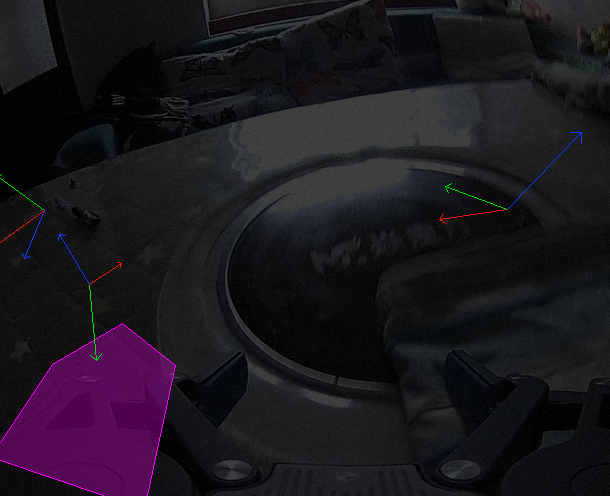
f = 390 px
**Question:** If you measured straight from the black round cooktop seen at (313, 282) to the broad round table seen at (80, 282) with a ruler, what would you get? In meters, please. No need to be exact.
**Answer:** 0.19m

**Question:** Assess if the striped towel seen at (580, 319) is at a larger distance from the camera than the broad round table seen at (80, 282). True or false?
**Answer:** false

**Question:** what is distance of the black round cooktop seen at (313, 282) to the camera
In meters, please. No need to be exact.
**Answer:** 0.24m

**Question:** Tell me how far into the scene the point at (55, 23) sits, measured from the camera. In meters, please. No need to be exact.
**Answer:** 1.51m

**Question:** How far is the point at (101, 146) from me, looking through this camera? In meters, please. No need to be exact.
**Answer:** 1.20m

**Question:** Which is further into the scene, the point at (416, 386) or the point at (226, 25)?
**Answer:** the point at (226, 25)

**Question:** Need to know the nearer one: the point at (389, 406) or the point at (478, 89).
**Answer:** the point at (389, 406)

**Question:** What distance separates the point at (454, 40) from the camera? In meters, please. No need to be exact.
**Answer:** 1.74m

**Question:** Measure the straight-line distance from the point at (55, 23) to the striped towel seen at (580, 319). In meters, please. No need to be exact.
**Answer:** 2.37m

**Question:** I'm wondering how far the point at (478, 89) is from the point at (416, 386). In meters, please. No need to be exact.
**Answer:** 0.52m

